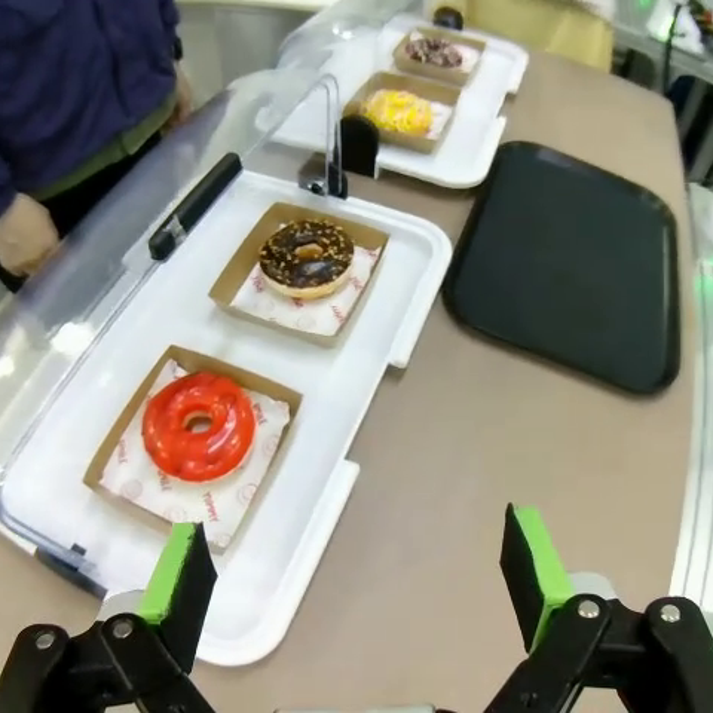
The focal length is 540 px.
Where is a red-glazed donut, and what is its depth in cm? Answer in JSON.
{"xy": [190, 456], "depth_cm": 40.0}
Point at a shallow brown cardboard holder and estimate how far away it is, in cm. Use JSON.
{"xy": [366, 236], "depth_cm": 54.3}
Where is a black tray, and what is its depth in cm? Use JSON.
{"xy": [563, 268], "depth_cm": 54.5}
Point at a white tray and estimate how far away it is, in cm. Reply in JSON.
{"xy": [266, 568], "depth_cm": 38.3}
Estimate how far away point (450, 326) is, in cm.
50.6
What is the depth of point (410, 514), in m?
0.410
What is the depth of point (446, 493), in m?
0.418
